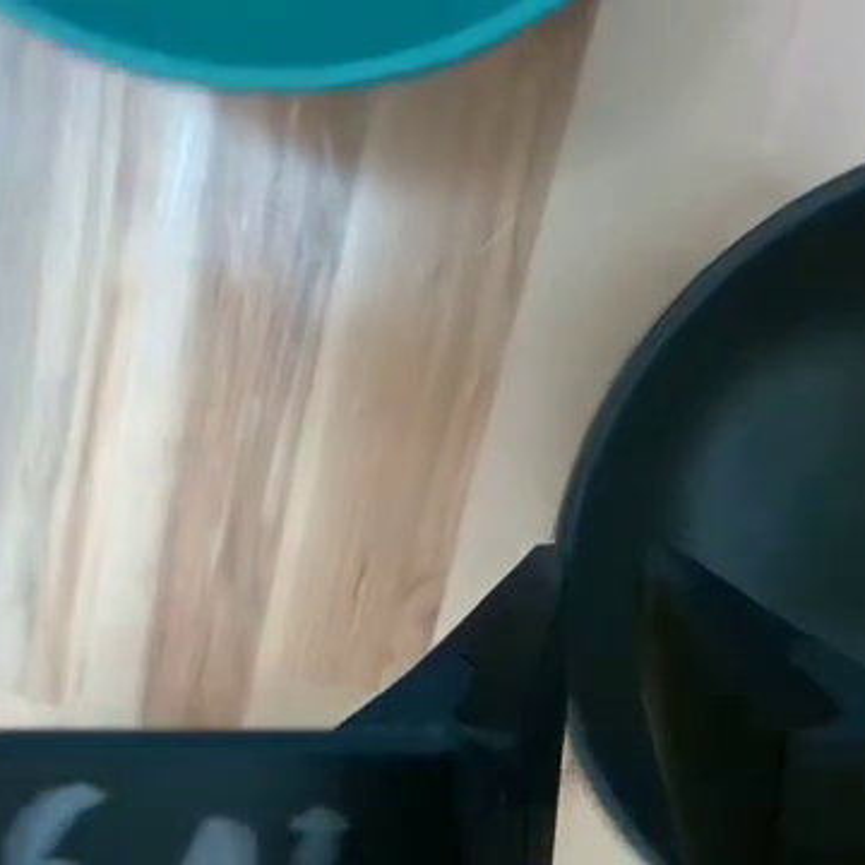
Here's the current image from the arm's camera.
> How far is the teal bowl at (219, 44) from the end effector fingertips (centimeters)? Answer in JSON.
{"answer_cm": 9.9}
